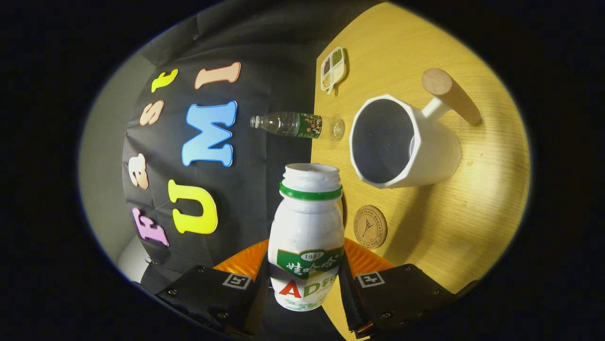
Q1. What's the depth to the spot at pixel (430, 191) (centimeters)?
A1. about 14.4 centimeters

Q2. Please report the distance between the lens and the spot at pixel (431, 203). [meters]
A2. about 0.141 meters

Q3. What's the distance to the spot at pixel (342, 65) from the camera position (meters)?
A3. about 0.301 meters

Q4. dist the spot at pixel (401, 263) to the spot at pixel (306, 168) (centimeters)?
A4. about 21.7 centimeters

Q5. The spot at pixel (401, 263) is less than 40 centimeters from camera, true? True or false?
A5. true

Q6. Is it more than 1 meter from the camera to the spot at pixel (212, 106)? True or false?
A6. false

